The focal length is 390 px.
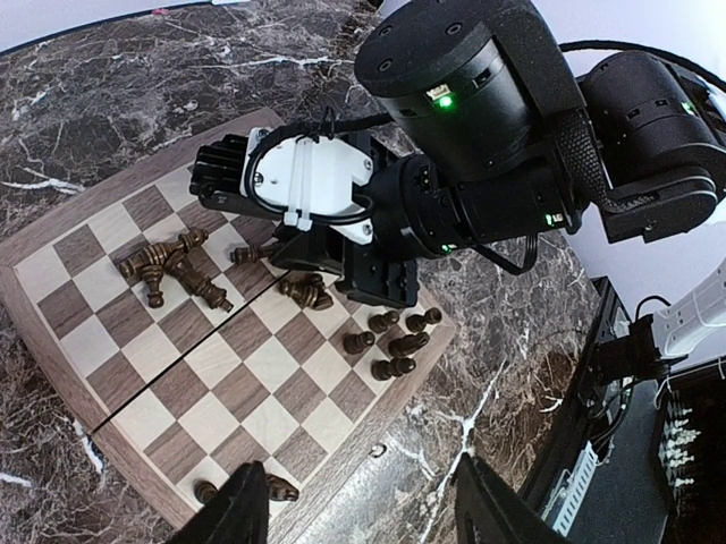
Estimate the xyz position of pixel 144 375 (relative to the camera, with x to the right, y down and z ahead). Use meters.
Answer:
(-0.132, 0.065, 0.218)

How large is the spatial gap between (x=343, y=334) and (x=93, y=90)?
33.0 cm

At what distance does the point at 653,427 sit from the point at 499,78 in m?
0.802

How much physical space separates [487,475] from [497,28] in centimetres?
12.5

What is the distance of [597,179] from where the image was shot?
12.9 centimetres

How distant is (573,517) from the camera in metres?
0.380

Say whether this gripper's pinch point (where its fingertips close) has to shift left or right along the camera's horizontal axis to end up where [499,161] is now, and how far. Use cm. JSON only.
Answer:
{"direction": "right", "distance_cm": 5.4}

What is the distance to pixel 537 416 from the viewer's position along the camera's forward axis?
16.26 inches

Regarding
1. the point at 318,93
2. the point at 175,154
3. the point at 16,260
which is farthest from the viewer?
the point at 318,93

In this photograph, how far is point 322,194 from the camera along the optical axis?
0.609 ft

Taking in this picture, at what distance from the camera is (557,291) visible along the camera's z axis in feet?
1.735

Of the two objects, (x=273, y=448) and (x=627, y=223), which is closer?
(x=627, y=223)

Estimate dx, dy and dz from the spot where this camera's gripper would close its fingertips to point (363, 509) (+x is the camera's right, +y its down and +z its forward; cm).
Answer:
(0.6, 13.8, 18.4)

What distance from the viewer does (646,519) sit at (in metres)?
0.464

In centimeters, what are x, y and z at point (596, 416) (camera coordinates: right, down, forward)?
(34.2, 20.1, 44.9)

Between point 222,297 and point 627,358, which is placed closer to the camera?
point 222,297

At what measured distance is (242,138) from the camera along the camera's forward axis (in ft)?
0.591

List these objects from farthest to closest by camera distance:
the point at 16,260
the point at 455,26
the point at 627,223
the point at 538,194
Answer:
the point at 16,260 > the point at 538,194 > the point at 627,223 > the point at 455,26

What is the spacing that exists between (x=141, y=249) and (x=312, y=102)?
0.272m

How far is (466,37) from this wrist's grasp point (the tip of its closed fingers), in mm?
131

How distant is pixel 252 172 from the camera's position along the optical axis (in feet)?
0.531

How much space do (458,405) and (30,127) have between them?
1.589 feet

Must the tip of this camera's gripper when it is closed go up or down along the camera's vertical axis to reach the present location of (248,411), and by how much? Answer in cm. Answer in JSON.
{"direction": "down", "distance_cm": 3.9}

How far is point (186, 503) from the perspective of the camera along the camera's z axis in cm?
19.9

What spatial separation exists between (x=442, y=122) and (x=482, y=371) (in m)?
0.331

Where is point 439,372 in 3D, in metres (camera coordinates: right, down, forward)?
(0.084, 0.097, 0.366)

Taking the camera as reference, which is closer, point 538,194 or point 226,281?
point 538,194
